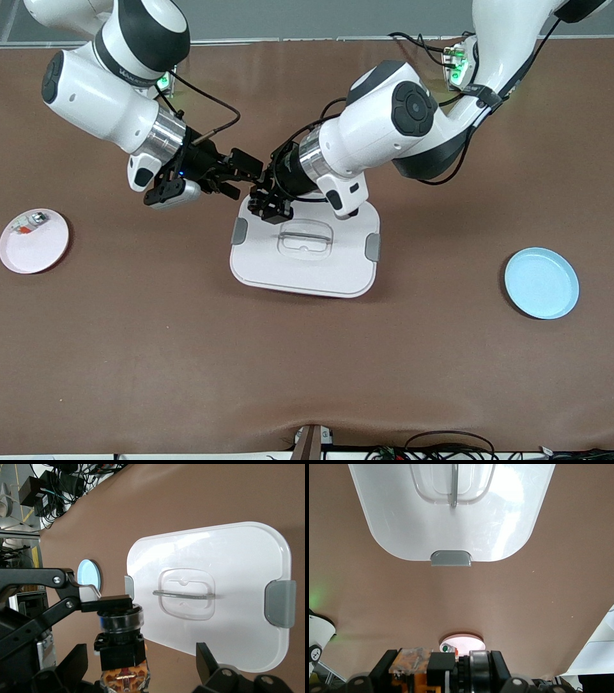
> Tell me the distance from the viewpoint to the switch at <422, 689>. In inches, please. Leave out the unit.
4.9
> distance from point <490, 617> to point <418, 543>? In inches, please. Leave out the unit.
19.1
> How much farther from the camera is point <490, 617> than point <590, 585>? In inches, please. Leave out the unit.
4.0
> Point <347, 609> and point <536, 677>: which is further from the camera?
point <536, 677>
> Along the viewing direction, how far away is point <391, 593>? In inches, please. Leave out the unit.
24.7
